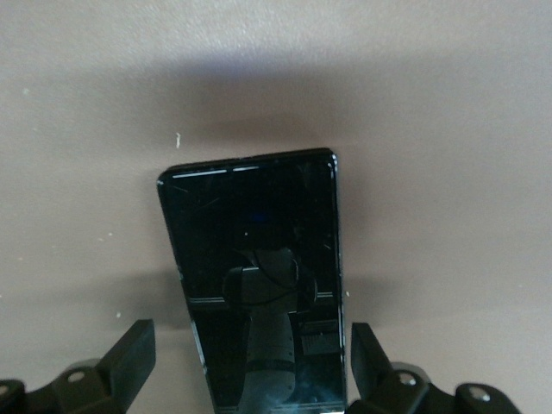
(1) To point my fingers straight at the phone at 254,223, up or down in my image?
Solution: up
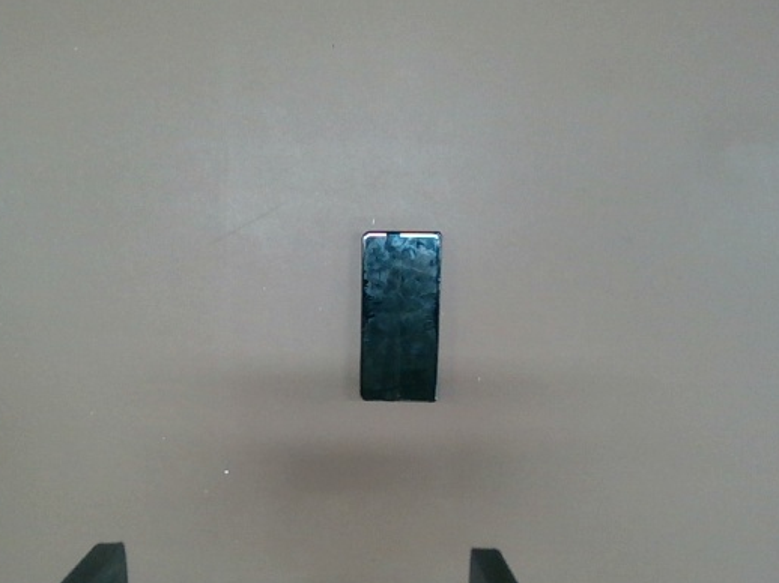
(2) To point my fingers straight at the phone at 400,260, up or down in my image?
Solution: up
